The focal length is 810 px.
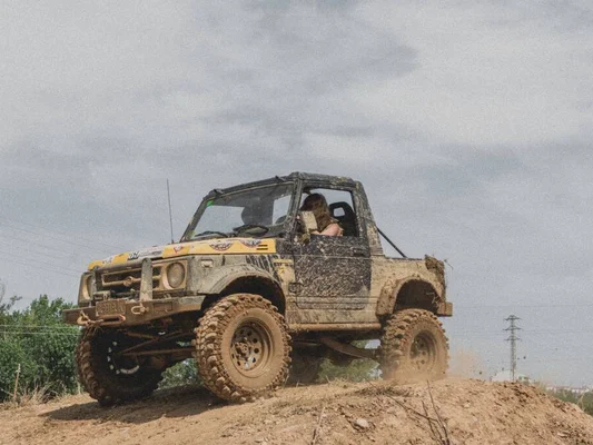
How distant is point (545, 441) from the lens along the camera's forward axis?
9.00 meters

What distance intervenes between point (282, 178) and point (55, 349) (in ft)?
112

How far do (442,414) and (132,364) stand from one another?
4.38 metres

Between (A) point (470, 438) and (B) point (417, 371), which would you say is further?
(B) point (417, 371)

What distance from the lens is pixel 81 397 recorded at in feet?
42.1

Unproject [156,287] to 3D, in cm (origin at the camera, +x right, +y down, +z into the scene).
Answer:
(-154, 72, 896)

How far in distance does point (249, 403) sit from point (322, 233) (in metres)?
2.75

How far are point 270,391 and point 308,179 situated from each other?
2896 mm

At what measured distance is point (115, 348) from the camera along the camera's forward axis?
10.6 m

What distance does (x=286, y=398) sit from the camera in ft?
29.1

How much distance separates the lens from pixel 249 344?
900 centimetres

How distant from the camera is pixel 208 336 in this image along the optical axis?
841 centimetres

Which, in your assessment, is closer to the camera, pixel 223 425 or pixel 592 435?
pixel 223 425

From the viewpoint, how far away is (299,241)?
32.5 ft

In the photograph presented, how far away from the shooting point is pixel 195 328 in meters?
8.65

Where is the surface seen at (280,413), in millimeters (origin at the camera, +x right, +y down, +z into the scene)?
(-154, 1890, 8061)

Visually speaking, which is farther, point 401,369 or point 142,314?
point 401,369

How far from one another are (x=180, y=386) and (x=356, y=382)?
2.59 meters

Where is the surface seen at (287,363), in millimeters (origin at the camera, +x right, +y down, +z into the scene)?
(-100, 1577, 9117)

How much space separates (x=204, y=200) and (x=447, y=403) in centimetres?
464

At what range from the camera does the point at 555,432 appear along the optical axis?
932 cm
